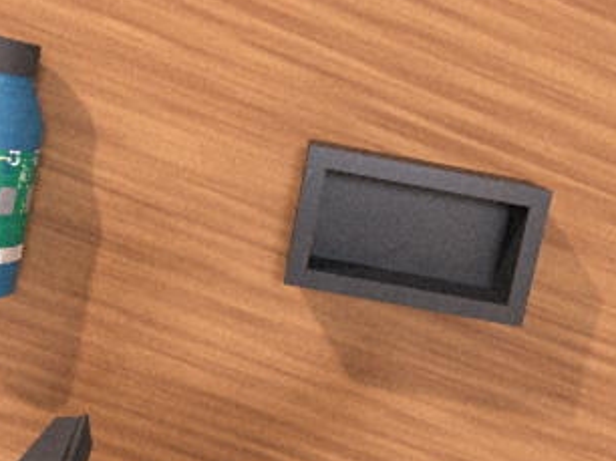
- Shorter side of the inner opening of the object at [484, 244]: 1.6 in
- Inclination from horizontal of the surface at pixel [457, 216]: 0°
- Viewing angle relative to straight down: 10°
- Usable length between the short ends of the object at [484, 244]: 3.3 in
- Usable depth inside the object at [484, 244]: 1.2 in
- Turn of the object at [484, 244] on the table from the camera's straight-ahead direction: 78°
